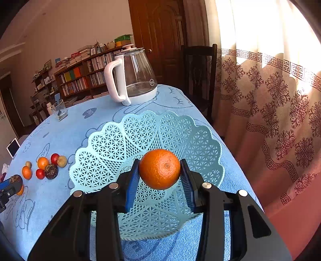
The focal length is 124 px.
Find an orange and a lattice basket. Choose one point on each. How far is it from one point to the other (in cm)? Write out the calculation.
Orange: at (160, 169), depth ≈ 9.9 cm
Lattice basket: at (104, 144), depth ≈ 21.5 cm
Gap in the image plane ≈ 10.3 cm
Depth gap = 21.5 - 9.9 = 11.6 cm
Distance = sqrt(gap in the image plane^2 + depth gap^2) = sqrt(10.3^2 + 11.6^2) = 15.5 cm
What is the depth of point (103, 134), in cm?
21.7
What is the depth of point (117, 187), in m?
0.075
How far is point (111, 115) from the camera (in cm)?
36.0
